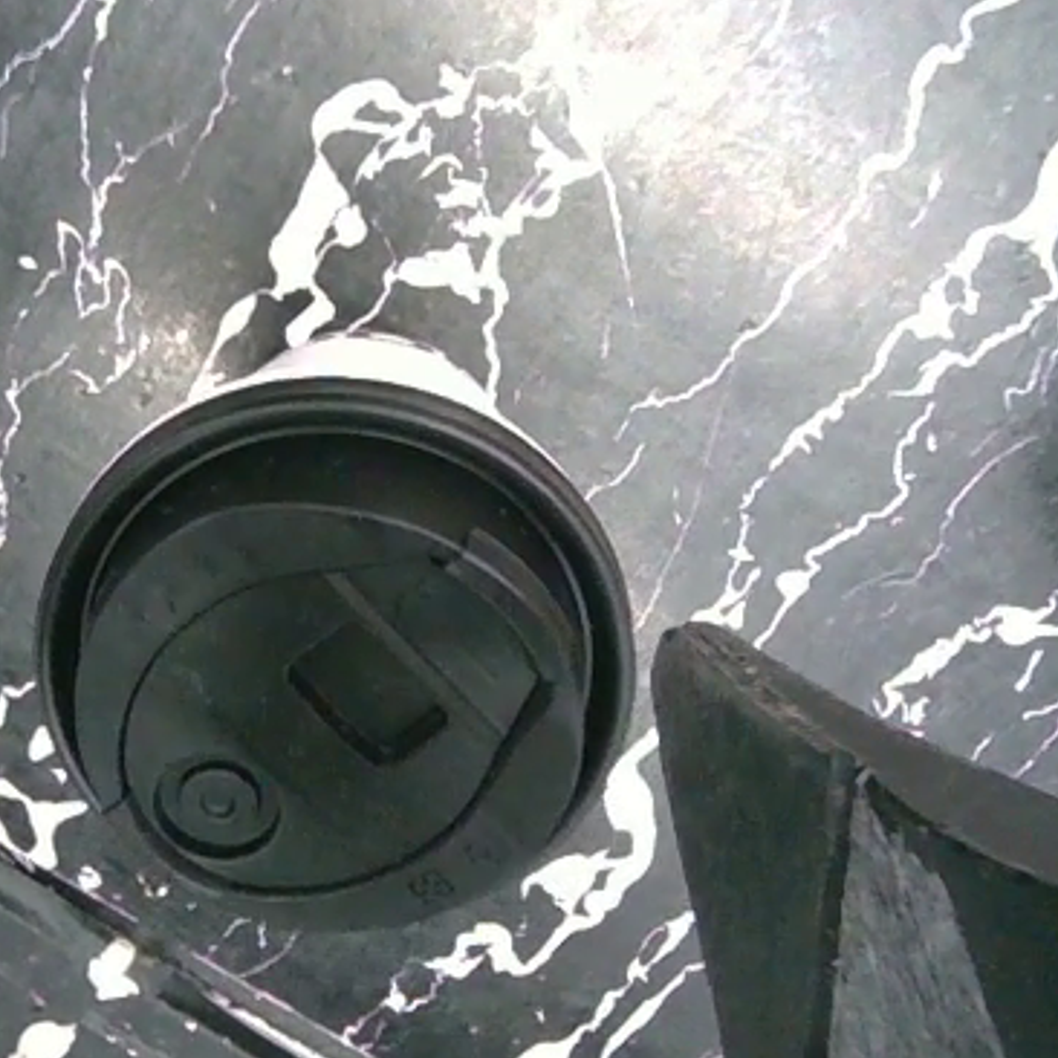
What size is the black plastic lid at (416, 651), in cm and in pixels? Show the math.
Real size ≈ 8.6 cm
Endpoints: (41, 651), (628, 651)
Size in pixels = 628 - 41 = 587 px
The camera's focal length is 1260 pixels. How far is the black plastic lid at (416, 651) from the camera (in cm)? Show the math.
Depth = focal length * real size / size in pixels = 1260 * 8.6 / 587 = 18.5 cm
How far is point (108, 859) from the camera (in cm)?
33.4
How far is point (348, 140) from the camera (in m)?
0.274
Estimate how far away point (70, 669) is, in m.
0.189
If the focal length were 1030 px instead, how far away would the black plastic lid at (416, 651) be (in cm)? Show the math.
Depth = focal length * real size / size in pixels = 1030 * 8.6 / 587 = 15.1 cm
